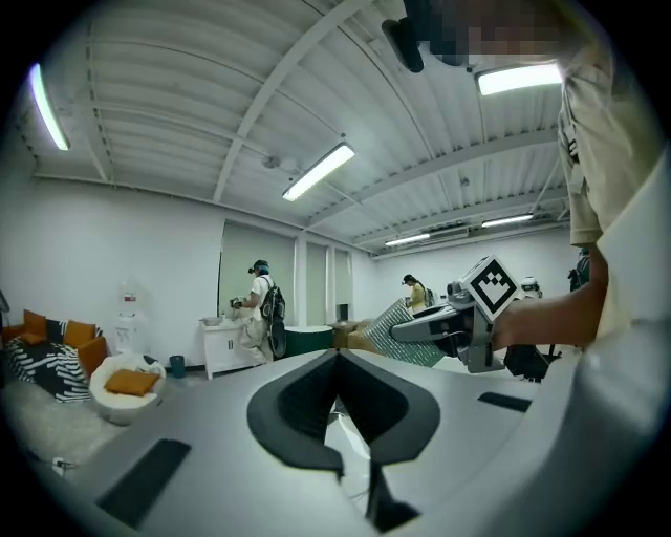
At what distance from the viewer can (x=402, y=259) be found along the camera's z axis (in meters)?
4.836

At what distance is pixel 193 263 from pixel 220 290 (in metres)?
0.599

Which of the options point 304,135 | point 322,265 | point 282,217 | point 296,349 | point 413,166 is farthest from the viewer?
point 322,265

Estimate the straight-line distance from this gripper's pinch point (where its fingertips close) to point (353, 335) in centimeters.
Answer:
301.0

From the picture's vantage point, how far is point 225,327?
1.778 meters

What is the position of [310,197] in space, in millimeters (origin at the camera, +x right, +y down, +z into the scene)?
(-423, -1258, 2595)

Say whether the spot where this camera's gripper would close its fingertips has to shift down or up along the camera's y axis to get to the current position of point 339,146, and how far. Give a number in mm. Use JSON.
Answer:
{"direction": "up", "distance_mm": 1213}

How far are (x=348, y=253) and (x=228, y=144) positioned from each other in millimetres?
3926

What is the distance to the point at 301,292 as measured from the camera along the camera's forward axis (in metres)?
3.330

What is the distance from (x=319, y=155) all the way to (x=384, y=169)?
0.905 metres

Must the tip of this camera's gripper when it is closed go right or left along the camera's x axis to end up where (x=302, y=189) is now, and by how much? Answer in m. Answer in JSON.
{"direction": "left", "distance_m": 0.422}

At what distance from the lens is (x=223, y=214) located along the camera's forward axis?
2.329m

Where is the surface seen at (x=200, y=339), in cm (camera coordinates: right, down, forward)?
(-200.9, 104.3, 182.7)

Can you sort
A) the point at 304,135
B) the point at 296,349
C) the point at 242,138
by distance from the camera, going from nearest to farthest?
the point at 242,138 < the point at 304,135 < the point at 296,349

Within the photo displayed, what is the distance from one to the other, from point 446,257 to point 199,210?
5.703 meters

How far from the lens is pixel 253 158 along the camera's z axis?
1.596 m

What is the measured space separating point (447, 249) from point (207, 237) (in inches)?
217.30

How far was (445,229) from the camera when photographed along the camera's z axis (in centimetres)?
349.5

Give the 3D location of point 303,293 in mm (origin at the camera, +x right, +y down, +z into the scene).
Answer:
(-687, 511, 3371)

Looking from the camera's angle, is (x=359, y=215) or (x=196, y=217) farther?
(x=359, y=215)

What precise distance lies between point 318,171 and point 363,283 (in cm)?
397.8

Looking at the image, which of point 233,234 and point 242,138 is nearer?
point 242,138

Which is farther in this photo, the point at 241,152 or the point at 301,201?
the point at 301,201

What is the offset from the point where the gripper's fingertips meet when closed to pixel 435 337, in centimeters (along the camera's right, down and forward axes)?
(13.4, 4.2, 8.2)

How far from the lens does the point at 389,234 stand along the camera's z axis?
3865 millimetres

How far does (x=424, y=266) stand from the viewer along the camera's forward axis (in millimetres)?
4348

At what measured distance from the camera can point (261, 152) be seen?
1.501 meters
